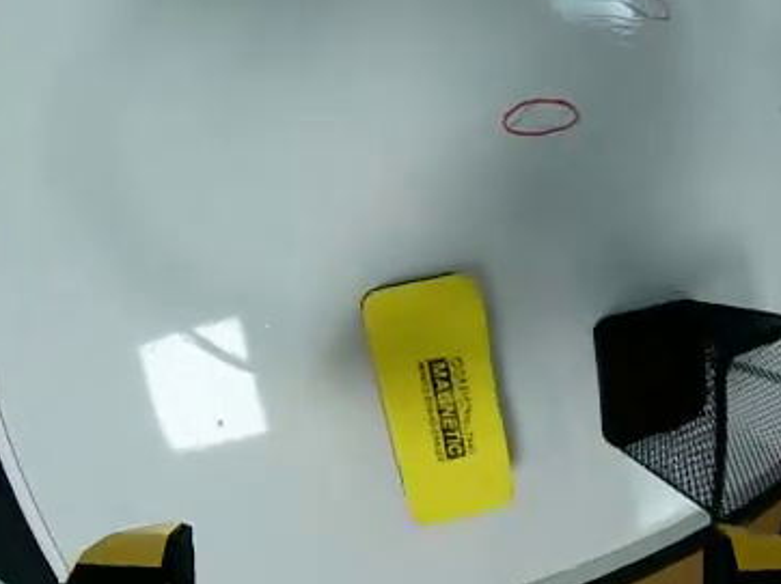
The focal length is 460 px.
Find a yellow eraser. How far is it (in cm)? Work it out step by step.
Pixel: (426, 326)
Opposite edges: (385, 410), (494, 386)
Span in the image = √((494 - 385)² + (410 - 386)²) = 112 px
True span ≈ 4.7 cm
Distance = focal length × true span / span in the image = 460 × 4.7 / 112 = 19.3 cm
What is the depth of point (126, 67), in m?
0.159
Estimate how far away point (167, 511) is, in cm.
19.7
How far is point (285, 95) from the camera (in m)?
0.181
